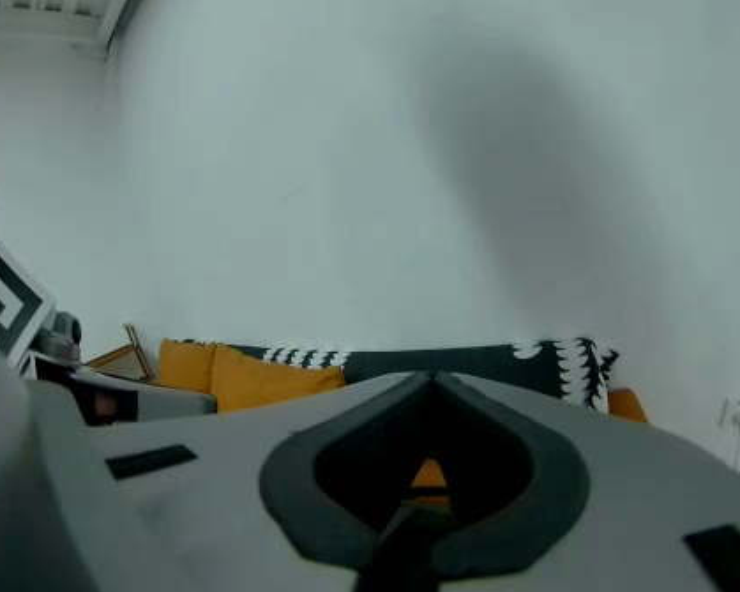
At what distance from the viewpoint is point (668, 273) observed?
24.9 cm

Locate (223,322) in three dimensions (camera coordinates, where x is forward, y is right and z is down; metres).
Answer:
(0.912, -0.501, 0.101)

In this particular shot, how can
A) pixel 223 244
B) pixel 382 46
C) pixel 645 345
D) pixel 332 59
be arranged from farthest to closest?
pixel 223 244, pixel 332 59, pixel 382 46, pixel 645 345

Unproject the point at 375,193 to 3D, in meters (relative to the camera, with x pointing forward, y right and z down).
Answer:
(0.466, 0.005, -0.185)

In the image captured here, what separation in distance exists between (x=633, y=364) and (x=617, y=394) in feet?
0.203

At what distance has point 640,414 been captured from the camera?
303mm

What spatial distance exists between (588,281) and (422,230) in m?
0.289

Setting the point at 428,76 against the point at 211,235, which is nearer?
the point at 428,76

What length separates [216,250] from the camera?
80.2cm

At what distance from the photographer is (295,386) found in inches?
20.93

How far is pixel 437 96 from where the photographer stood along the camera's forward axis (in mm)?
344

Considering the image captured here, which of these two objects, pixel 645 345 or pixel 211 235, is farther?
pixel 211 235

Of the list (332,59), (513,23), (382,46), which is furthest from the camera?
(332,59)

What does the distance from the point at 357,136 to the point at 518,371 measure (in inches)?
19.68

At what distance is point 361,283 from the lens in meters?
0.555

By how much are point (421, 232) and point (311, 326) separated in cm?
37.5

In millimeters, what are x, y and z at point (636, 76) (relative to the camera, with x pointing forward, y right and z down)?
(171, 360, -295)

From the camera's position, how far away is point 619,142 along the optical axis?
22.7 cm

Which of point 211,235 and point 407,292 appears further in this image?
point 211,235

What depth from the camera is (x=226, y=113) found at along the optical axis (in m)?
0.600

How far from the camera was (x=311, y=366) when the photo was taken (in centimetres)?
65.3

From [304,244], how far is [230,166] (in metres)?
0.320

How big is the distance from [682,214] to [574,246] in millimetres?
181
